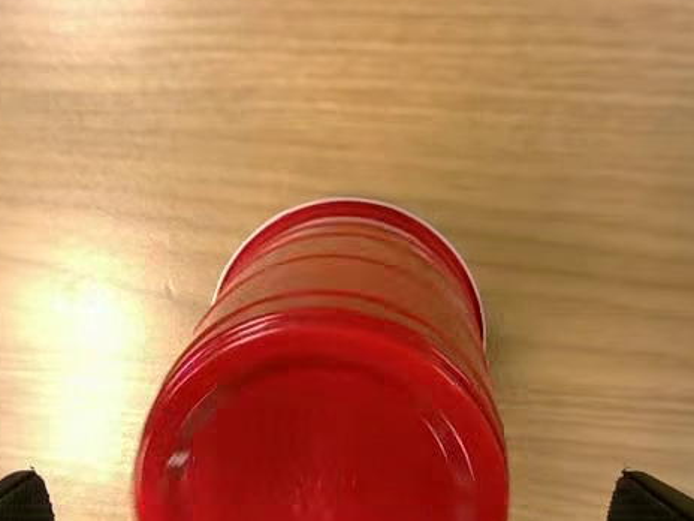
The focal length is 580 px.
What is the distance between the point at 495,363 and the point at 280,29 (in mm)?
135

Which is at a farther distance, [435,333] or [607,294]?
[607,294]

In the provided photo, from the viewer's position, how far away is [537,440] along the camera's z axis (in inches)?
8.16

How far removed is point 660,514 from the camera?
79 mm

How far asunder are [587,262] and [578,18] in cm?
7.9

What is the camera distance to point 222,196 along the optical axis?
7.94 inches

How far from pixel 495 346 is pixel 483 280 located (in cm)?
2.4

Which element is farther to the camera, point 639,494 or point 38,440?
point 38,440

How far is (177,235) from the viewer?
8.01 inches

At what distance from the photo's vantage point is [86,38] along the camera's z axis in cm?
19.7

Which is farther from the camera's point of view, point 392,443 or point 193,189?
point 193,189

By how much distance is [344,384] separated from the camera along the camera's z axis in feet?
0.292

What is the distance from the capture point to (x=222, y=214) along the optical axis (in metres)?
0.202

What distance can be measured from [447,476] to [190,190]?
144 millimetres

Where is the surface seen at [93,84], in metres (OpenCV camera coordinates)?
(-0.087, -0.060, 0.199)

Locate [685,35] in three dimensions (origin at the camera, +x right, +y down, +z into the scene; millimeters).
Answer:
(108, -72, 191)

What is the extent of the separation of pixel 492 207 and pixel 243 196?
0.085 metres

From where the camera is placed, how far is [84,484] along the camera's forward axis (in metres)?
0.215

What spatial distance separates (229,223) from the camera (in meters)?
0.202

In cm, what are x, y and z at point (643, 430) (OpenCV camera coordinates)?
(10.6, 6.0, 20.6)
